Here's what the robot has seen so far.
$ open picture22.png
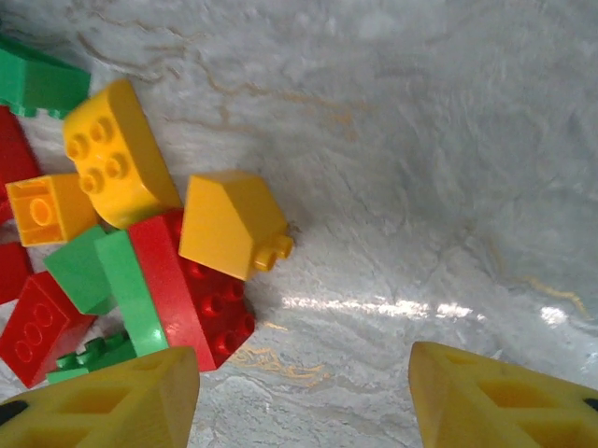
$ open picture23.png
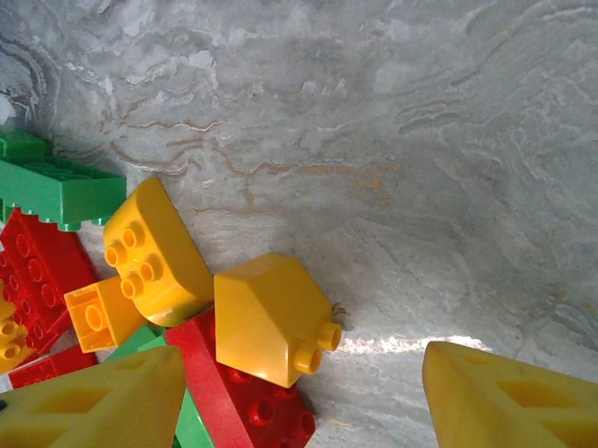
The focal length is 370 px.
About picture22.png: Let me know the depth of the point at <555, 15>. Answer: Along the camera's viewing axis, the point at <555, 15> is 10.9 cm out.
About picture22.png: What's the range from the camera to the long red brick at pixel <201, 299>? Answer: From the lens, the long red brick at pixel <201, 299> is about 14.1 cm away.
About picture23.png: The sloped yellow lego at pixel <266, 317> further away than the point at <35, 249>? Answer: no
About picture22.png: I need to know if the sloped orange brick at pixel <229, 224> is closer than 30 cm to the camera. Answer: yes
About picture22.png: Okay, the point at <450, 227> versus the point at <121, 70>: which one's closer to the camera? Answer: When the point at <450, 227> and the point at <121, 70> are compared by distance to the camera, the closer is the point at <450, 227>.
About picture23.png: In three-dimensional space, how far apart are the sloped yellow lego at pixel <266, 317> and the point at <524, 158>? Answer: A string stretched from the sloped yellow lego at pixel <266, 317> to the point at <524, 158> would measure 8.5 cm.
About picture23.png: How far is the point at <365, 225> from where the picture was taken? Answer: The depth of the point at <365, 225> is 12.3 cm.
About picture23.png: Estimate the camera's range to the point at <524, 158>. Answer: Relative to the camera, the point at <524, 158> sits at a depth of 9.7 cm.
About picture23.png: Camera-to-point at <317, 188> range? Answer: The camera sees the point at <317, 188> at a depth of 12.9 cm.
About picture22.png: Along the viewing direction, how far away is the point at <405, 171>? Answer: From the look of it, the point at <405, 171> is 13.2 cm from the camera.
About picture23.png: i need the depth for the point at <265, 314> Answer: From the lens, the point at <265, 314> is about 10.9 cm away.
